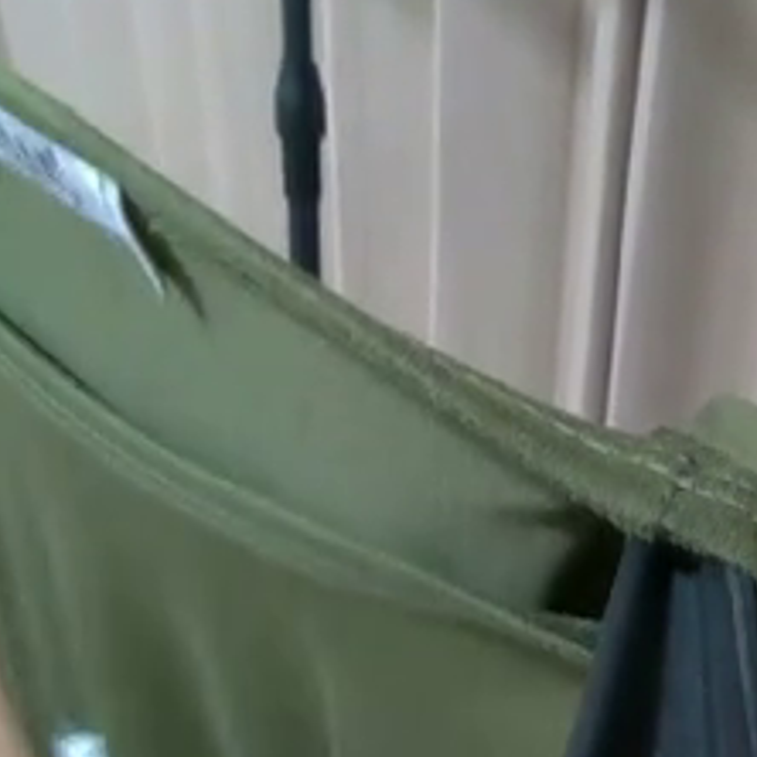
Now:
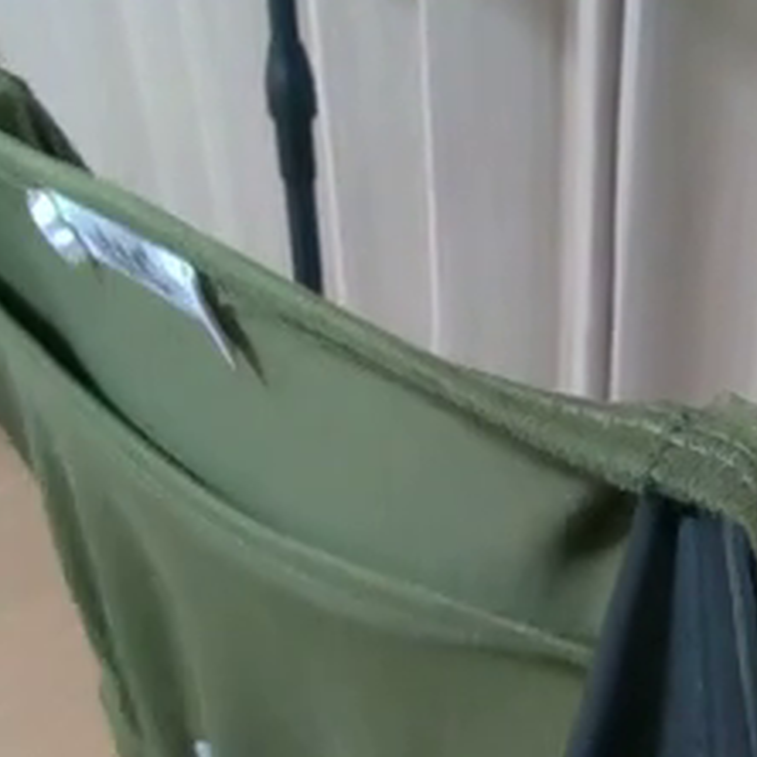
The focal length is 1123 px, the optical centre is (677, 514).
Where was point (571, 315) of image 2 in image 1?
[570, 347]
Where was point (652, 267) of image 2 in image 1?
[656, 306]
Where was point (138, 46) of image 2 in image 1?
[146, 50]
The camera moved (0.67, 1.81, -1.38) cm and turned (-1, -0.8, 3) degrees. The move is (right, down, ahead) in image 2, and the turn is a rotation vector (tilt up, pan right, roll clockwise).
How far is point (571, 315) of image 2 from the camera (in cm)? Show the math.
Match in image 1: (570, 347)
Lens distortion: small
Without the rotation = (570, 347) rotated by (1, 0.8, -3) degrees = (576, 333)
Parallax in y = 333 − 315 = 18 px
Pixels from centre = 333 − 514 = -181 px
Depth = (focal length × move down − pixels from centre × move ahead) ÷ parallax = (1123 × 1.81 − (-181) × (-1.38)) ÷ 18 = (2032.63 − 249.78) ÷ 18 = 1782.85 ÷ 18 = 99.0 cm
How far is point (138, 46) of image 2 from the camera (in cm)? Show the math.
Match in image 1: (146, 50)
Lens distortion: too large to triangulate
Depth by eye ≈ 110.5 cm
